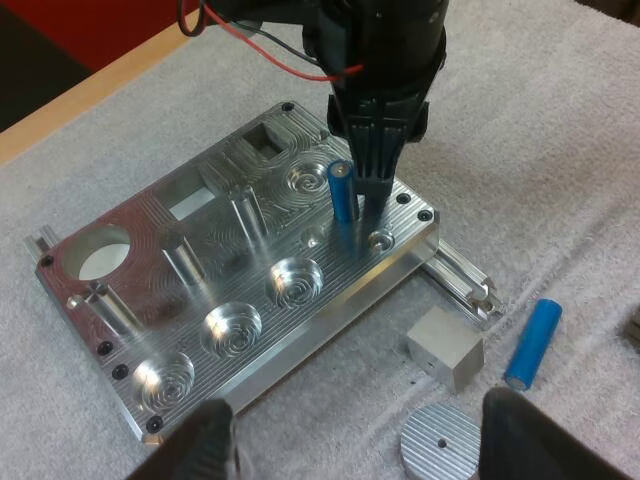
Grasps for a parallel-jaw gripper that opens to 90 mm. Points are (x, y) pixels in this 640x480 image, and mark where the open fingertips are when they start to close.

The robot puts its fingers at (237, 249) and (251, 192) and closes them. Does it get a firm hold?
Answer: Yes

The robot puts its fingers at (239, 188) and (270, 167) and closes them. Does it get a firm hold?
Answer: No

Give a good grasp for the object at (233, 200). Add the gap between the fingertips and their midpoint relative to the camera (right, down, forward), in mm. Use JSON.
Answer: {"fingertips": [[221, 205], [281, 236]], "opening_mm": 55, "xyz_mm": [-57, -21, 426]}

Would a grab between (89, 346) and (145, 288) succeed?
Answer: Yes

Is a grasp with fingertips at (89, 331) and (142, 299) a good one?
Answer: Yes

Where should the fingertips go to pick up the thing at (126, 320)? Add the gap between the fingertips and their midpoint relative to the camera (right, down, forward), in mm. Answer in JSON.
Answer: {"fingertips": [[91, 335], [140, 295]], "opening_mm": 39, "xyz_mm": [-139, 42, 396]}

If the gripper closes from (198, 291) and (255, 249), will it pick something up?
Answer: No

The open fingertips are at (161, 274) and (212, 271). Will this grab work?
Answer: Yes

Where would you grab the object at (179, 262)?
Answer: [[161, 282], [212, 252]]

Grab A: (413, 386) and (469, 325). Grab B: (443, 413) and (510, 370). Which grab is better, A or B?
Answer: A

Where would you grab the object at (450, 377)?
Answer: [[409, 396], [479, 320]]

